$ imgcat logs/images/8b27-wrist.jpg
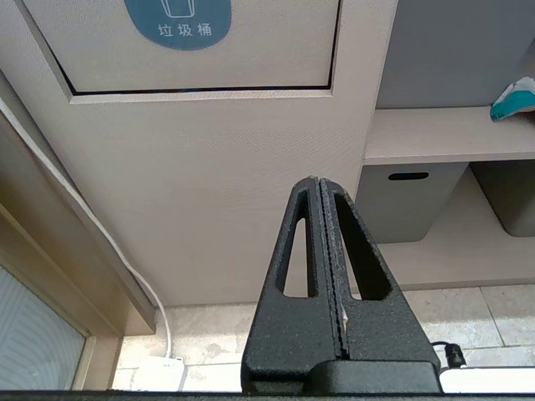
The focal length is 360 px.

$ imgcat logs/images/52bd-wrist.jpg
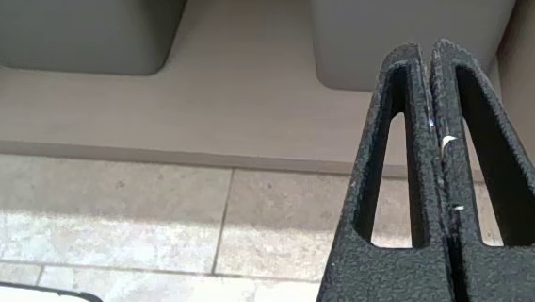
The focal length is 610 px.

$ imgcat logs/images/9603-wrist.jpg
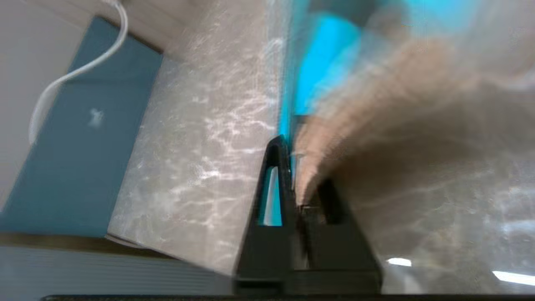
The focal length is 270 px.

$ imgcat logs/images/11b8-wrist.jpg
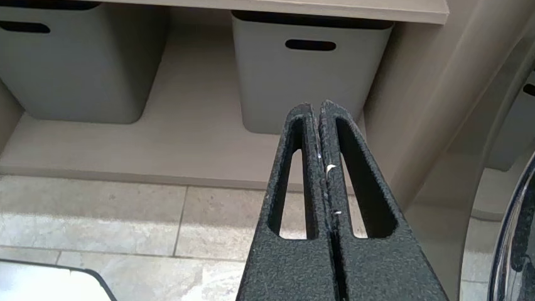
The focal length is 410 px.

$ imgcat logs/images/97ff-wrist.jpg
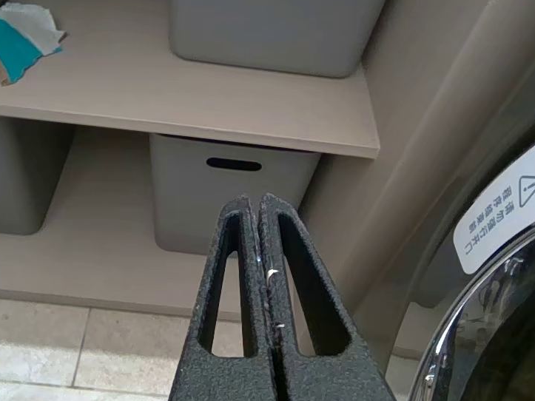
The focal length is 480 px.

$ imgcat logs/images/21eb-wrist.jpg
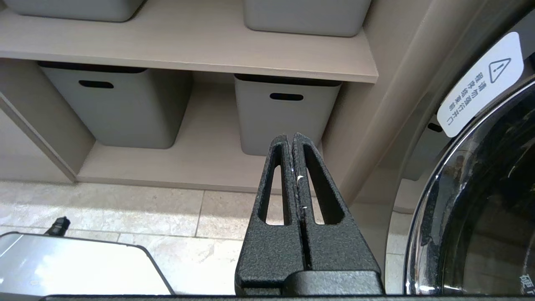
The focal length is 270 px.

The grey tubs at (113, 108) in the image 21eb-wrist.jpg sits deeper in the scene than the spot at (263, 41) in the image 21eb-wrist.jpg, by 17 cm.
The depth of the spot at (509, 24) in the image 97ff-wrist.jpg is 41 cm.
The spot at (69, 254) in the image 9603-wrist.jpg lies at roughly 65 cm from the camera.
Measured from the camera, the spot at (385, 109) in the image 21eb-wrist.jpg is 50 cm away.
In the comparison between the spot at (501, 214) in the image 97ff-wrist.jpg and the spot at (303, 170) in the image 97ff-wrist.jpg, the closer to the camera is the spot at (501, 214) in the image 97ff-wrist.jpg.
